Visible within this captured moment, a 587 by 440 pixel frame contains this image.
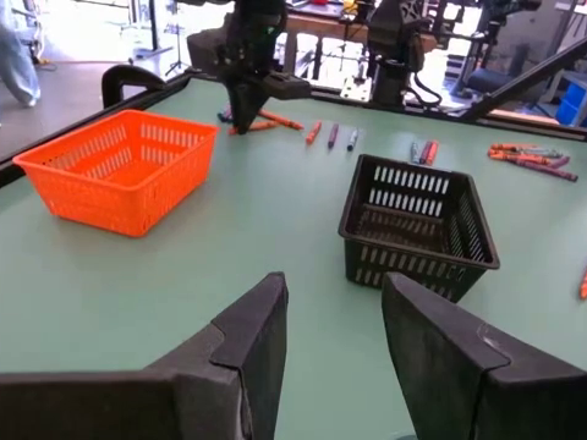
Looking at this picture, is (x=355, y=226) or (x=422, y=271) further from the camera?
(x=355, y=226)

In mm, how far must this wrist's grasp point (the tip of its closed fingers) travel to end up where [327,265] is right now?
267

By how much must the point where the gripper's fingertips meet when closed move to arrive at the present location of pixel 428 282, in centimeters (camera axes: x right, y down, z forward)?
(9.8, 3.1, 20.8)

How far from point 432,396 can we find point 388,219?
0.368 meters

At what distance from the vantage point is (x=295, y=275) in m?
0.357

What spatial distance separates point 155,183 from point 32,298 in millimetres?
132

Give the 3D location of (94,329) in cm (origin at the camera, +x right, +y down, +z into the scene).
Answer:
(-14.3, 7.9, 28.4)

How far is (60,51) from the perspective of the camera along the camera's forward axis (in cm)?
330.7

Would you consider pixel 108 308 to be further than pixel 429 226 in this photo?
No

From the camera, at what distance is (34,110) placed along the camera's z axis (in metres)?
2.401

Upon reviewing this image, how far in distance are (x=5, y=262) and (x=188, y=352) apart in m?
0.350

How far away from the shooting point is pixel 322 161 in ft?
1.848

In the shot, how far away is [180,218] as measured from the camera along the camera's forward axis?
413 millimetres

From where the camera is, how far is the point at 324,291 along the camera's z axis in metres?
0.344

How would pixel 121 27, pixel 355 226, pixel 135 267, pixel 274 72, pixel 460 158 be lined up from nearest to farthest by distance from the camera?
pixel 135 267
pixel 355 226
pixel 274 72
pixel 460 158
pixel 121 27

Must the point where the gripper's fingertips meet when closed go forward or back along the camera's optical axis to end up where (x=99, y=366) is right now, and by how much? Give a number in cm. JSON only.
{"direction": "forward", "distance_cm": 14.8}

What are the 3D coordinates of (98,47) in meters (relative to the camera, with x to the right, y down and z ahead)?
(-1.650, -1.465, 3.359)

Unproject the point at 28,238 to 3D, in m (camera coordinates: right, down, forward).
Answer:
(-0.242, 0.017, 0.362)

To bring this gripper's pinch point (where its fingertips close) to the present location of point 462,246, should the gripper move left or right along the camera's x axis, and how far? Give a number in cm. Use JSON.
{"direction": "right", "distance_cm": 14.0}

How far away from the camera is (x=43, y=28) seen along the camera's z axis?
3.277 m

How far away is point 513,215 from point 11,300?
0.525 metres

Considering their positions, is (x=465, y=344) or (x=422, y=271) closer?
(x=465, y=344)

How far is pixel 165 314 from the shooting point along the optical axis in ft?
0.999

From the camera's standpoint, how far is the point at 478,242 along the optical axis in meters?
0.320

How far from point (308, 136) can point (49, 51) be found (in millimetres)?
3578

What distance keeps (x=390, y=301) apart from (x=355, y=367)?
20.1 centimetres

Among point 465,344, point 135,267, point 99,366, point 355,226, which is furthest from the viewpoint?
point 355,226
